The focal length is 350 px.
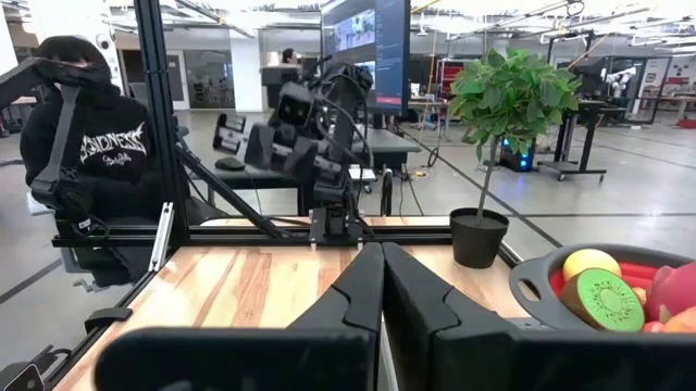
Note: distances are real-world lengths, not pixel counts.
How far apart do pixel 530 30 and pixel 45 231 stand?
19.946 feet

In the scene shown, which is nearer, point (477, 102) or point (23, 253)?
point (477, 102)

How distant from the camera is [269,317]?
576 millimetres

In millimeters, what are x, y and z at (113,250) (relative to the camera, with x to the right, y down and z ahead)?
(-549, 123, 821)

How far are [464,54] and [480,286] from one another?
199.60 inches

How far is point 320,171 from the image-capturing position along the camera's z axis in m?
0.51

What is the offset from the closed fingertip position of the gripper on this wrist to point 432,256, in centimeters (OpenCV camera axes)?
(17.5, 11.3, 67.8)

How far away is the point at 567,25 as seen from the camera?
188.78 inches

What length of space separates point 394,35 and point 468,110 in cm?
49.3

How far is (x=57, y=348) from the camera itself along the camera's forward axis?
1.532 feet

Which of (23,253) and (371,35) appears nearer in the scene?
(371,35)

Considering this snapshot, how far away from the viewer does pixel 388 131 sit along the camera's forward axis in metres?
1.59

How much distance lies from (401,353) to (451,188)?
4123 mm

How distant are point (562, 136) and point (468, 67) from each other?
4962mm

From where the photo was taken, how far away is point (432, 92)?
5045 mm

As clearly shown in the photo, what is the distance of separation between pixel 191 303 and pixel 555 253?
557 mm

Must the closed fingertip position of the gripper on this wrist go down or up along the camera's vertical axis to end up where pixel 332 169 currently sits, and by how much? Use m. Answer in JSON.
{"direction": "up", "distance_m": 0.059}

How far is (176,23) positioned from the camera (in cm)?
446.0

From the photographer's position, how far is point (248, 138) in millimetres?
487

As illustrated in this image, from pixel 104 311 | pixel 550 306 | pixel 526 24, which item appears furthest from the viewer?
pixel 526 24

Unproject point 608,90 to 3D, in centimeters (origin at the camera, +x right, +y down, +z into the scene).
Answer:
(379.7, -156.7, 512.7)

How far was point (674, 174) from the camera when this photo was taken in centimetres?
465.9

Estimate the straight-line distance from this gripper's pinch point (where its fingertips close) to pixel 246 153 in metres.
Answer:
0.40

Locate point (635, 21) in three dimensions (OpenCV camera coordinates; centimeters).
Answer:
(392.1, -241.6, 480.3)

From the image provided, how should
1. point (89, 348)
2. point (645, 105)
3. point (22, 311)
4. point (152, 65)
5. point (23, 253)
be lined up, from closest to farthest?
point (89, 348) < point (152, 65) < point (22, 311) < point (23, 253) < point (645, 105)

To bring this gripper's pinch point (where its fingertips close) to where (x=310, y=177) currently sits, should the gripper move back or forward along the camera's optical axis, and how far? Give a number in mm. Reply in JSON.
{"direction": "forward", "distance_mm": 396}

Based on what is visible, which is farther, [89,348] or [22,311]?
[22,311]
